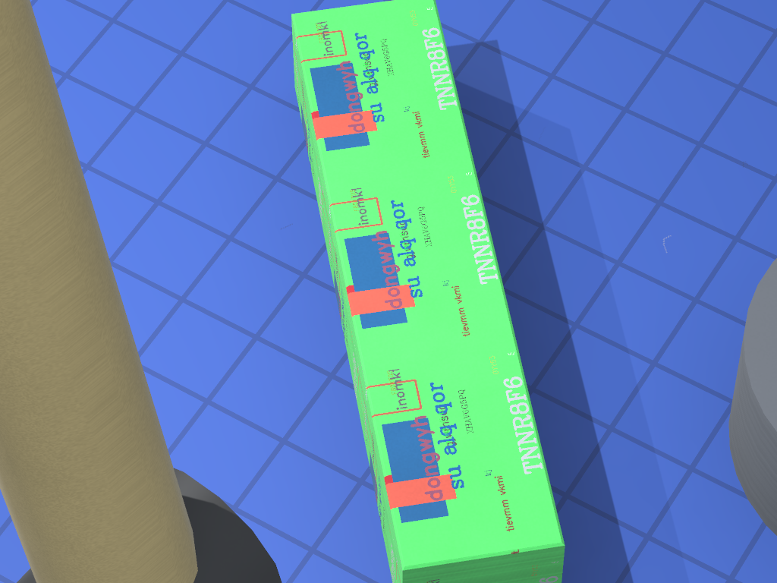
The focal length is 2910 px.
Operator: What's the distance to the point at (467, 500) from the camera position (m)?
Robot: around 0.828 meters
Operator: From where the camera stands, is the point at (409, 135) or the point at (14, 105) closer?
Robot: the point at (14, 105)
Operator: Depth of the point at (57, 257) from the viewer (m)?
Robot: around 0.609 meters
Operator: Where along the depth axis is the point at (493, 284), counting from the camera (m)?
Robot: around 0.871 meters
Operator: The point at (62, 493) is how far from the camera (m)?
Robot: around 0.661 meters
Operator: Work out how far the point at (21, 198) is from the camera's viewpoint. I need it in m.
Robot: around 0.591 meters
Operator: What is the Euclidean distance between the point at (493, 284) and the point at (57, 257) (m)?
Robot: around 0.281 meters
